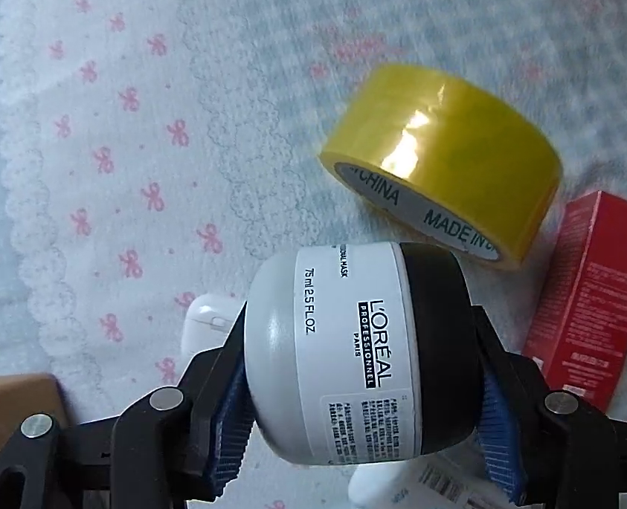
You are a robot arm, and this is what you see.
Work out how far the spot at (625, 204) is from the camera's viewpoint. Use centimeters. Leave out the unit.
18.1
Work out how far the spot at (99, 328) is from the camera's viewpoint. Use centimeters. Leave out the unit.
23.6
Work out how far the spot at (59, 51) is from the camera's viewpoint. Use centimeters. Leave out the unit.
25.3
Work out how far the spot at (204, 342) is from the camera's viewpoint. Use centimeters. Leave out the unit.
21.6
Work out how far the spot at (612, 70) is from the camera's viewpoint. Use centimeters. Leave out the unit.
22.4
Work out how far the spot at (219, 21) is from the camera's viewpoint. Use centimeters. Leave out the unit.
24.6
